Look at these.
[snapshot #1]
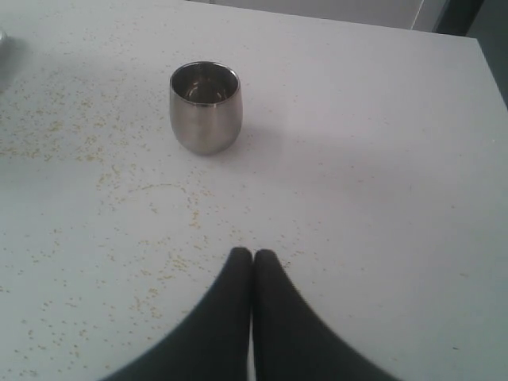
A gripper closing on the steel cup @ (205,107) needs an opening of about 7.0 cm.
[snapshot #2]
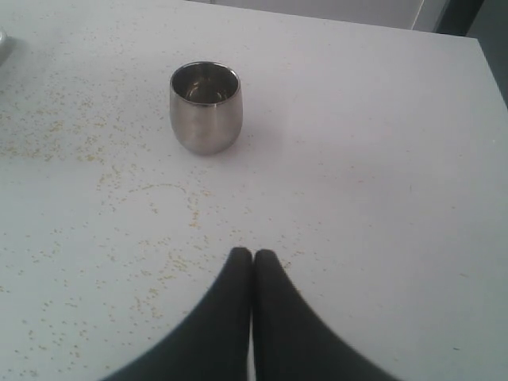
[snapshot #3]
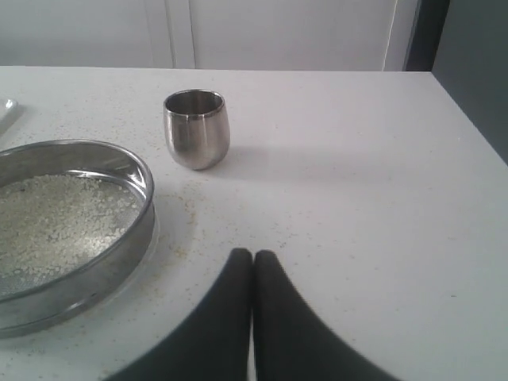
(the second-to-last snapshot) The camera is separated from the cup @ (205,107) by 35.6 cm.
